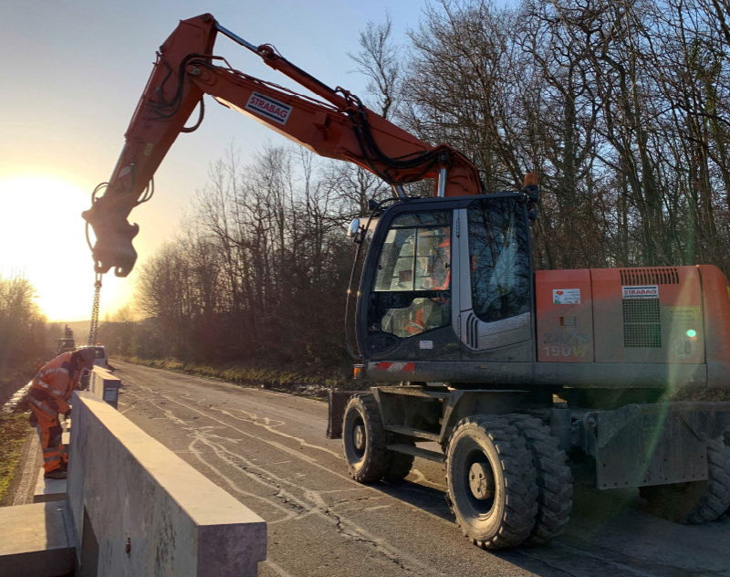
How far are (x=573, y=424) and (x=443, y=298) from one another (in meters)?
1.71

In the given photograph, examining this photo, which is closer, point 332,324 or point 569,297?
point 569,297

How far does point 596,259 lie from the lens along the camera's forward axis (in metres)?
14.6

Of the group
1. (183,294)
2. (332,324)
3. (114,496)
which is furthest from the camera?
(183,294)

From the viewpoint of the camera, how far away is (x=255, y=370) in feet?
97.8

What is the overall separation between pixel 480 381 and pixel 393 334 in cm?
108

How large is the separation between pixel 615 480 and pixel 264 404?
1250cm

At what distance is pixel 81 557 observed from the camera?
17.7 feet

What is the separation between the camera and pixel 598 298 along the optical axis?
5.93 m

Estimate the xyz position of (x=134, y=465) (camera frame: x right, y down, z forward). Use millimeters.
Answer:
(-1275, 977, 3486)

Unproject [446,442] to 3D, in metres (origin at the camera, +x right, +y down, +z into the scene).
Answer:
(0.83, 1.55, 6.37)

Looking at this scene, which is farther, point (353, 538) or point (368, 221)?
point (368, 221)

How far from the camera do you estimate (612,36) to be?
1089 centimetres

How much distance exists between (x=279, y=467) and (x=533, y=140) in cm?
1137

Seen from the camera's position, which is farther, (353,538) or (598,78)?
(598,78)

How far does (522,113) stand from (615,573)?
529 inches

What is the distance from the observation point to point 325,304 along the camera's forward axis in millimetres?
24656

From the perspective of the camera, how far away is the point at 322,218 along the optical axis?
25281 mm

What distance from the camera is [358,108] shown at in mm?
8359

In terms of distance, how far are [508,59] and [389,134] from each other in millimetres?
9506

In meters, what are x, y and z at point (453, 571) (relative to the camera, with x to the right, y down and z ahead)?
(0.67, 2.17, 4.82)

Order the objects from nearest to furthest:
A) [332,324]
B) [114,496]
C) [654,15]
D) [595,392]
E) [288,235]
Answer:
1. [114,496]
2. [595,392]
3. [654,15]
4. [332,324]
5. [288,235]

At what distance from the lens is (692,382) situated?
5.60 metres
